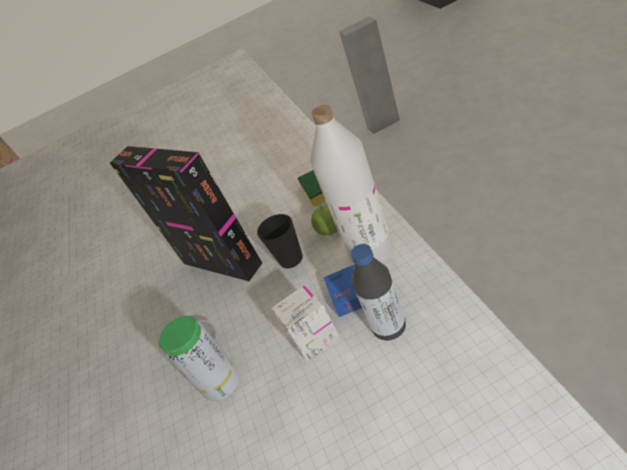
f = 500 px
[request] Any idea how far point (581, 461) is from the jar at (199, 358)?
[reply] 520 mm
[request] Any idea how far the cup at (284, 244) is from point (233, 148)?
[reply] 551 mm
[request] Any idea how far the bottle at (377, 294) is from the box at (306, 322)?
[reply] 125 mm
